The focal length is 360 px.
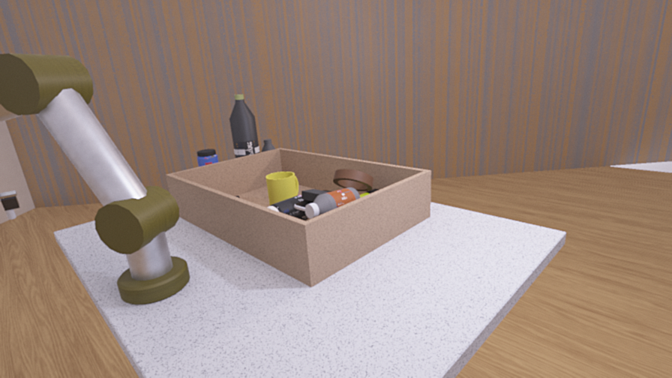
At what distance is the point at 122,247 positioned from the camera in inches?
23.50

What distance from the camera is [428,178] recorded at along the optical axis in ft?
2.834

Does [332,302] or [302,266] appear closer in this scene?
[332,302]

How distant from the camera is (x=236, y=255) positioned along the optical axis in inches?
30.49

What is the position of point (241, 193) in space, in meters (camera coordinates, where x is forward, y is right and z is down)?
(1.183, -0.309, 0.016)

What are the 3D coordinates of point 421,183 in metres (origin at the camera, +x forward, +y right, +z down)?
(0.846, 0.201, -0.013)

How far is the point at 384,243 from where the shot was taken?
2.547 feet

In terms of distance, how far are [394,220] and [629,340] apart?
162.8cm

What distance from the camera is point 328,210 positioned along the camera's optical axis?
744 millimetres

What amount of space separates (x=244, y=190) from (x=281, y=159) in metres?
0.176

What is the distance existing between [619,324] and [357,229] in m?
1.807

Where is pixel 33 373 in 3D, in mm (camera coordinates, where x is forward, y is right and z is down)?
(1715, -1440, 876)

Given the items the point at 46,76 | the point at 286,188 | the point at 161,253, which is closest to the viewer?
the point at 46,76

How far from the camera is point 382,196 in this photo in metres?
0.742

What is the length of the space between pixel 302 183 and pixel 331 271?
585 millimetres

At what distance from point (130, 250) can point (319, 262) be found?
31.6cm

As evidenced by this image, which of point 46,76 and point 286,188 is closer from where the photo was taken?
point 46,76

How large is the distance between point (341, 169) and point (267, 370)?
0.519 metres

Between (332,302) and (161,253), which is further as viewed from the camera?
(161,253)

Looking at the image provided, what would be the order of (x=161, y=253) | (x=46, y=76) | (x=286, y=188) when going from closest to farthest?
1. (x=46, y=76)
2. (x=161, y=253)
3. (x=286, y=188)

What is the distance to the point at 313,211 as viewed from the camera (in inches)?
28.71

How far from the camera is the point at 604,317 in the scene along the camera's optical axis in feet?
5.945

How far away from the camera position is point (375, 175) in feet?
3.213
